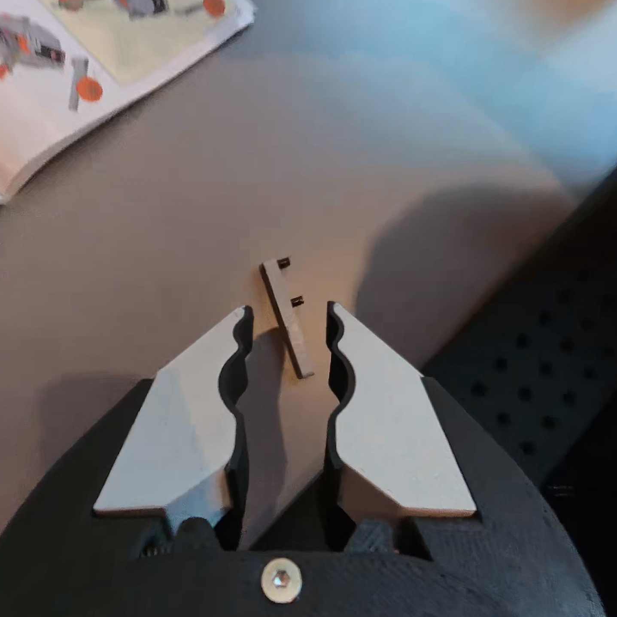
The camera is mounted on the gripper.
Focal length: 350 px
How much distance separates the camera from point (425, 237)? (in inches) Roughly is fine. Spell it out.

Nine inches.

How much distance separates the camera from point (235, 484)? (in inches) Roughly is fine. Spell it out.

Three inches.

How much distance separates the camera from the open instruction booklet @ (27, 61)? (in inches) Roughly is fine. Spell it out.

Seven inches.

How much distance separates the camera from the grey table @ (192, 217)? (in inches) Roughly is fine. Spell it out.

Eight inches.

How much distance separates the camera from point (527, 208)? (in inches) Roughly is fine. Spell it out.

Ten inches.

